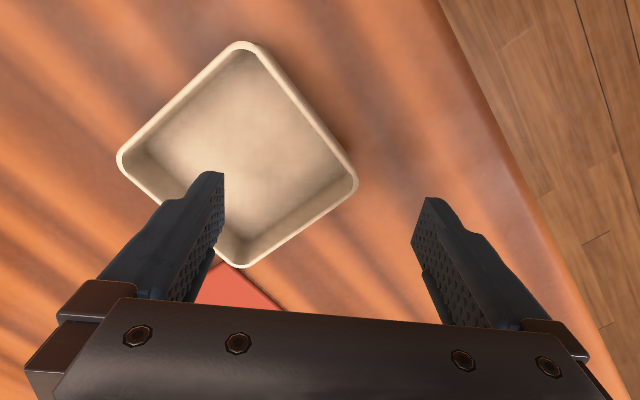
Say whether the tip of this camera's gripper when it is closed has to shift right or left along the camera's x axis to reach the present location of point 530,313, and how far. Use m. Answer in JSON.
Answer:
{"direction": "right", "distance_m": 0.058}

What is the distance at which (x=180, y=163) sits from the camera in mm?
181

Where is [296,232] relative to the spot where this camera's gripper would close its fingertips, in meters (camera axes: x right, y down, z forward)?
(-0.015, 0.013, 0.019)

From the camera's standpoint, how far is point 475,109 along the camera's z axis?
0.179 metres

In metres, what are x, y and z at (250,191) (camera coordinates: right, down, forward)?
(-0.043, -0.005, 0.191)

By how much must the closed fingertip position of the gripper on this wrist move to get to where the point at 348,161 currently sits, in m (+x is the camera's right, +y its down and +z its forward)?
(0.013, -0.025, 0.007)

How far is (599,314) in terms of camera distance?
163.1 cm

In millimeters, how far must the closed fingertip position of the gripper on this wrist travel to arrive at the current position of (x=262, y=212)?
59

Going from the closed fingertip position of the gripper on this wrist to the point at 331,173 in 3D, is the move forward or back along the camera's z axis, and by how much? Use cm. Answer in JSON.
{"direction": "forward", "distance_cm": 3.5}

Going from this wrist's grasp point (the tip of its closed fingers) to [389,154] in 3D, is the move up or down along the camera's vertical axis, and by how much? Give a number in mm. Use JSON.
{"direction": "up", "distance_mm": 32}

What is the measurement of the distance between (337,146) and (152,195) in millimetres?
97

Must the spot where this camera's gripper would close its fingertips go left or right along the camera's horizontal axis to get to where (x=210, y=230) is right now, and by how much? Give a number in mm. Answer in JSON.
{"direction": "left", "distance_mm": 47}

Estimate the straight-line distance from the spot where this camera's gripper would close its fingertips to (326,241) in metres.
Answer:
0.065

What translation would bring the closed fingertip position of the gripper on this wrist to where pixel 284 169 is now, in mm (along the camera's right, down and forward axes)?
(-23, -23, 33)

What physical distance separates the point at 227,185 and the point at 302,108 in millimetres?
74

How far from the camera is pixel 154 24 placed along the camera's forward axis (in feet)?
0.500

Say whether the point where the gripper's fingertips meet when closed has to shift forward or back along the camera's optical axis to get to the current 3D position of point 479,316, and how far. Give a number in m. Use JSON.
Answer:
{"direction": "back", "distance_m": 0.056}

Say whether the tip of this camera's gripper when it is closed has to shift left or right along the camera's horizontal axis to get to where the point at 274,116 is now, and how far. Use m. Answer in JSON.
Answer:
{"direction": "left", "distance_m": 0.027}

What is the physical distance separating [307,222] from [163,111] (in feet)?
0.286

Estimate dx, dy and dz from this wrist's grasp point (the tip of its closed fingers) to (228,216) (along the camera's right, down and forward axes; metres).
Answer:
(-0.060, 0.006, 0.044)
